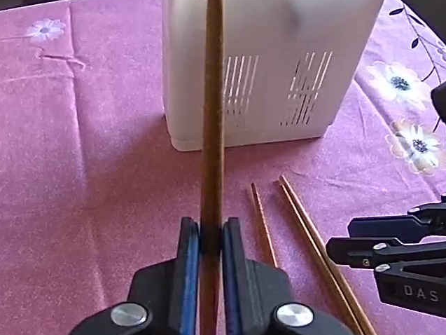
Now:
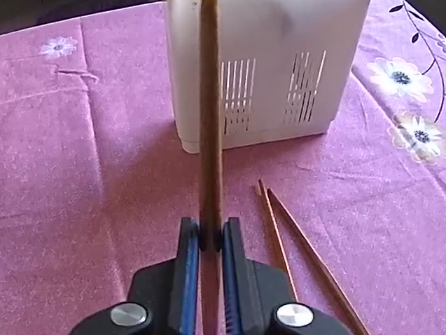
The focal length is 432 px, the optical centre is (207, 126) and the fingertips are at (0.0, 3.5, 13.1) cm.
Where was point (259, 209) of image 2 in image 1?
[250, 215]
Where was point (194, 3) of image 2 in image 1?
out of view
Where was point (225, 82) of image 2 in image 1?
[225, 78]
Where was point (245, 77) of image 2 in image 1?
[245, 74]
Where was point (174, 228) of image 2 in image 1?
[162, 230]
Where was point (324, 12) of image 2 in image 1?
[335, 10]
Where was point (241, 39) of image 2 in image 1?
[246, 34]
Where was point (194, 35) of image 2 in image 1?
[198, 25]
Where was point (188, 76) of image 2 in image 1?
[190, 68]
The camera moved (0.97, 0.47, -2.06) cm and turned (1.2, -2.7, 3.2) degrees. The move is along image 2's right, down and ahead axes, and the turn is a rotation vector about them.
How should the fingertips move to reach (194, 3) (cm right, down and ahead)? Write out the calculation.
In image 1: out of view, so can't triangulate
Estimated depth ≈ 24.7 cm
Right of the camera ≈ -0.7 cm
Down from the camera ≈ -7.2 cm
From the fingertips = (right, down, depth) − fingertips = (-0.7, -7.2, 24.7) − (0.0, 3.5, 13.1) = (-0.7, -10.7, 11.6) cm
Between the fingers? no
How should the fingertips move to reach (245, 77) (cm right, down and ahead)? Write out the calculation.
In image 1: (245, 74)
Lens distortion: small
Corrected for the turn = (245, 74) rotated by (-1.2, 2.7, -3.2) degrees = (263, 80)
Shift in x = 263 − 245 = 18 px
Pixels from centre = 263 − 207 = 56 px
Depth = (focal length × move right − pixels from centre × move ahead) / shift = (432 × 0.97 − 56 × (-2.06)) / 18 = (419.04 − (-115.36)) / 18 = 534.4 / 18 = 29.7 cm
Right of the camera = (x − centre x) × depth / focal length = (245 − 207) × 29.7 / 432 = 2.6 cm
Down from the camera = (y − centre y) × depth / focal length = (77 − 126) × 29.7 / 432 = -3.4 cm
From the fingertips = (right, down, depth) − fingertips = (2.6, -3.4, 29.7) − (0.0, 3.5, 13.1) = (2.6, -6.9, 16.6) cm
Between the fingers? no
